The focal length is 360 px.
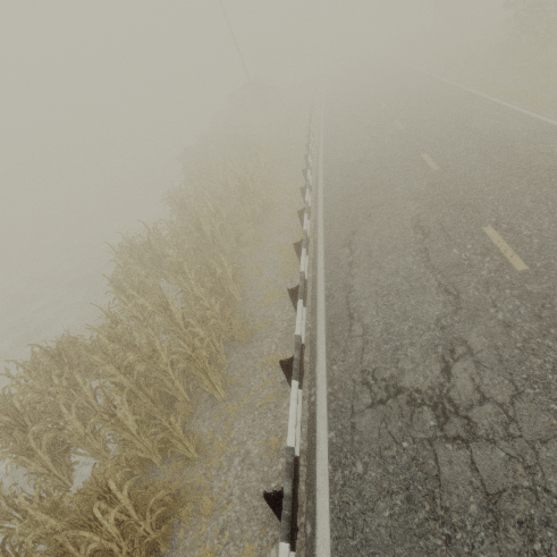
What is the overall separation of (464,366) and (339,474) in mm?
2364

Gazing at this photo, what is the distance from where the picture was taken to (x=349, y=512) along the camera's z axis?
420 centimetres

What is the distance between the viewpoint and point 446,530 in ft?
12.3

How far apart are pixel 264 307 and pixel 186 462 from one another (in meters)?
4.02

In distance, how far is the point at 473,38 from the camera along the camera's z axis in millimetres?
30270

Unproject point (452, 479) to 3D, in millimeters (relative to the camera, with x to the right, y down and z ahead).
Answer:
(1971, 2297, 4124)

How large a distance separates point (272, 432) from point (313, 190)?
10725 mm

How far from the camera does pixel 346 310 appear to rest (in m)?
7.37

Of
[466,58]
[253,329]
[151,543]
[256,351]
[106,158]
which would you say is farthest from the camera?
[106,158]

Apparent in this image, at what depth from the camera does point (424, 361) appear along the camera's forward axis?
5634 millimetres

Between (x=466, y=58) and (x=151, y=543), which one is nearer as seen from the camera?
(x=151, y=543)

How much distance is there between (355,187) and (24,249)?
2737cm

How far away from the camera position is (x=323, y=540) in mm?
4044

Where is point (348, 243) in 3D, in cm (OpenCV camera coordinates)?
(181, -89, 963)

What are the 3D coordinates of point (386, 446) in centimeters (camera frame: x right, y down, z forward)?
(140, 220, 471)

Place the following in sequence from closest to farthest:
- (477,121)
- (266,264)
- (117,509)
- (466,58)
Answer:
(117,509)
(266,264)
(477,121)
(466,58)

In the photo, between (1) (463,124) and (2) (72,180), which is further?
(2) (72,180)

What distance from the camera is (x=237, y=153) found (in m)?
20.5

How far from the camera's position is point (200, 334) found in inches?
281

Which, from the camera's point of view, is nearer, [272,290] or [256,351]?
[256,351]

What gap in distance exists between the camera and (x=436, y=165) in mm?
11791

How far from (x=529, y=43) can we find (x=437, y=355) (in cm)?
2344

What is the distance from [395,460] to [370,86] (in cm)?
2991
